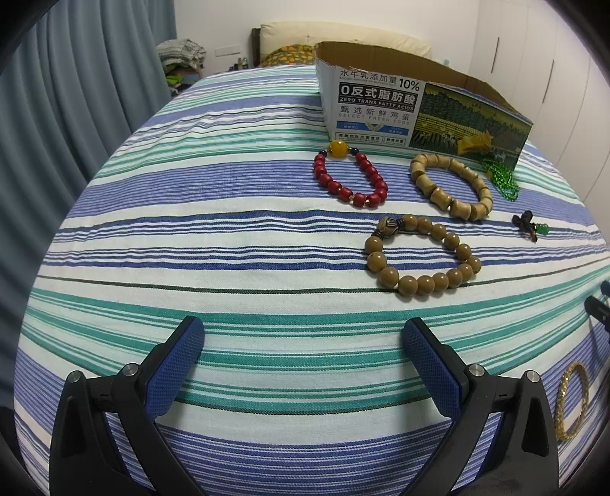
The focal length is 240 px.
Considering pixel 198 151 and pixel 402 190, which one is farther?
pixel 198 151

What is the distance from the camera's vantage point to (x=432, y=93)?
0.534ft

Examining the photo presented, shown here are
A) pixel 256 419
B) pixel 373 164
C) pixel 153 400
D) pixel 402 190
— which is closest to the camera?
pixel 153 400

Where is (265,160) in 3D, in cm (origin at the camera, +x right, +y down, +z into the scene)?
(-3.3, -8.1, 19.6)

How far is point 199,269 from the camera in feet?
0.425

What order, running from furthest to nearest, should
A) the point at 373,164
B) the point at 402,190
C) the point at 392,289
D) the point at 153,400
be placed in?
the point at 373,164
the point at 402,190
the point at 392,289
the point at 153,400

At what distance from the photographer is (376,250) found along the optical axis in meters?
0.134

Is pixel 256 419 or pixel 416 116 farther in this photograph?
pixel 416 116

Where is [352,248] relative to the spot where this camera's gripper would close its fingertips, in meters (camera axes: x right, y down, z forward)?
(0.030, -0.037, 0.010)

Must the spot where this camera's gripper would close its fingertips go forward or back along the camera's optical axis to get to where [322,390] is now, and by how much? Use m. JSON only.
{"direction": "back", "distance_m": 0.038}

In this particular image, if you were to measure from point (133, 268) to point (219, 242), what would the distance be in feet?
0.215

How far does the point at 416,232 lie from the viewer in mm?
149

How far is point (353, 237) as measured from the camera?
5.70 inches

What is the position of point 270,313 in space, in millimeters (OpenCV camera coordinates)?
(-16, 30, 115)

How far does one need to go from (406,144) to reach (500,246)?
0.142 m

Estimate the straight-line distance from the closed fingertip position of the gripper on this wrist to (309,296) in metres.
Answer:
0.016

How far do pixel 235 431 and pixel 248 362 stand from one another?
0.115ft

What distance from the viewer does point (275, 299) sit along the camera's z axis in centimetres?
12.0

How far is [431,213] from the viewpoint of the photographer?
0.161 meters

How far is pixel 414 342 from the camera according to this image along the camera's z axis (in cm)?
9.3

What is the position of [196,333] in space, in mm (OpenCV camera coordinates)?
(-50, 38, 98)

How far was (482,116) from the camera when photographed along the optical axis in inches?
6.62

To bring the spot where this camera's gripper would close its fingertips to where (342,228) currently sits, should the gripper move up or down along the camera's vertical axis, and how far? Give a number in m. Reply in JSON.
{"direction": "up", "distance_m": 0.050}

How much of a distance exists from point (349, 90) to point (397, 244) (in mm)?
146

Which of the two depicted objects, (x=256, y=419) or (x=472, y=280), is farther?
(x=472, y=280)

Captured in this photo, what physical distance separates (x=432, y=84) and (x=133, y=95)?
1736mm

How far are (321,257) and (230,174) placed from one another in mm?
111
